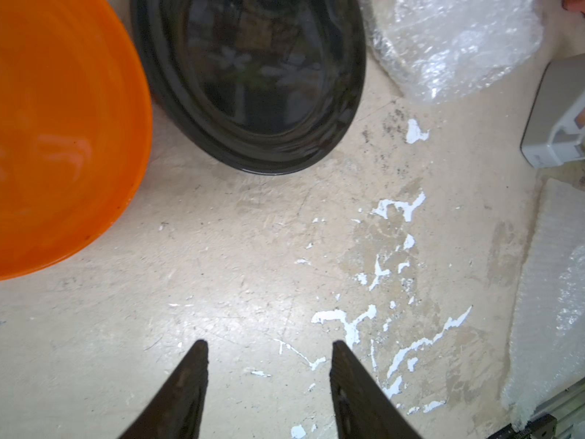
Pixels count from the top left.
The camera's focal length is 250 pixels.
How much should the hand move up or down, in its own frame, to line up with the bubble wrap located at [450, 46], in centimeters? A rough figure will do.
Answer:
11 centimeters up
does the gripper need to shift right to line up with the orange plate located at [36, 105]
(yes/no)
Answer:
No
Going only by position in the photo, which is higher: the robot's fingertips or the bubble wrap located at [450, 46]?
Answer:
The bubble wrap located at [450, 46]
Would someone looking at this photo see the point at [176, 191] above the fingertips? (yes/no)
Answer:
Yes
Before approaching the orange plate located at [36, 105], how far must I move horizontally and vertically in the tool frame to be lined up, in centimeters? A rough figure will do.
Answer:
11 centimeters to the left and 8 centimeters up
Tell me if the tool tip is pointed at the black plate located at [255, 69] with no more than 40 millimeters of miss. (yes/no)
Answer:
No
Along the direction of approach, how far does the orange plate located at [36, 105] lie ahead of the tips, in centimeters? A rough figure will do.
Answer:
7 centimeters
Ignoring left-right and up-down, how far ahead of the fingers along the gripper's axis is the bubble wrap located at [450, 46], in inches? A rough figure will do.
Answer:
6 inches
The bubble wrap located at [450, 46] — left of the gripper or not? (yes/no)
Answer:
No
